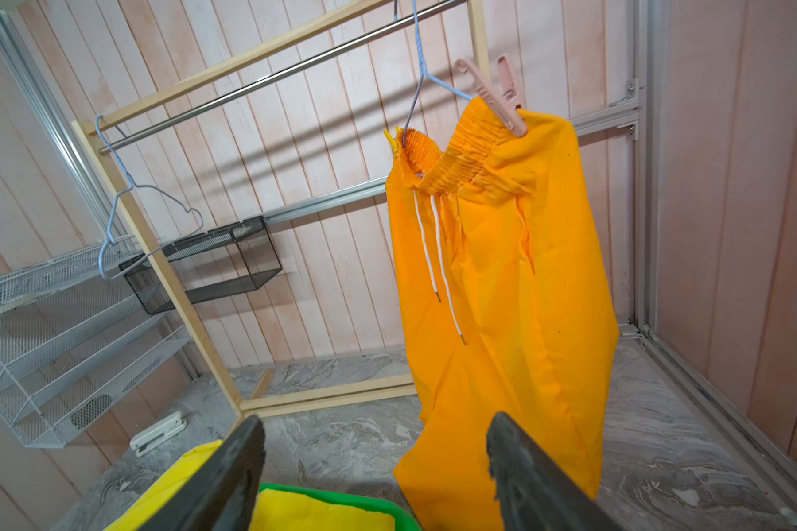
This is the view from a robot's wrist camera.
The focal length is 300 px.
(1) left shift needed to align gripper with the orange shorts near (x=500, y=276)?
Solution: No.
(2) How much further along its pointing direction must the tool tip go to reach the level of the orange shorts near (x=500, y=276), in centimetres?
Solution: Approximately 23.3 cm.
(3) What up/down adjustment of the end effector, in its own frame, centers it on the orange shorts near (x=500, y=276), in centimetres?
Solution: Down: 7.6 cm.
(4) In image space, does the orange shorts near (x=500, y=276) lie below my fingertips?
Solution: No.
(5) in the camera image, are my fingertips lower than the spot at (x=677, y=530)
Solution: No.
